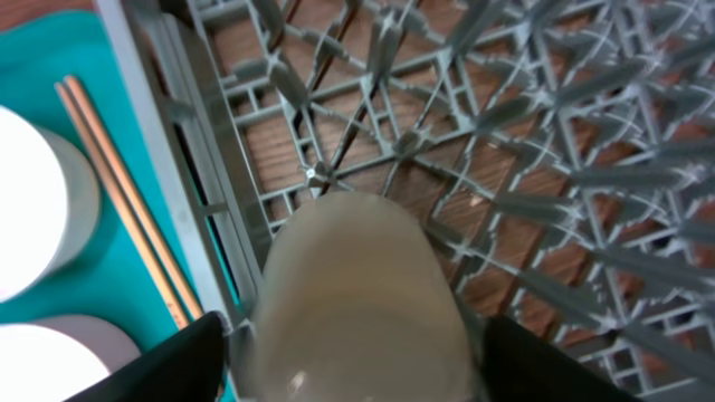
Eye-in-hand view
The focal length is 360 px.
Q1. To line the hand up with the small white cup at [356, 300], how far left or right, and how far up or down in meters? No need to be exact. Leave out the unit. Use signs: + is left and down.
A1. [0.00, -0.02]

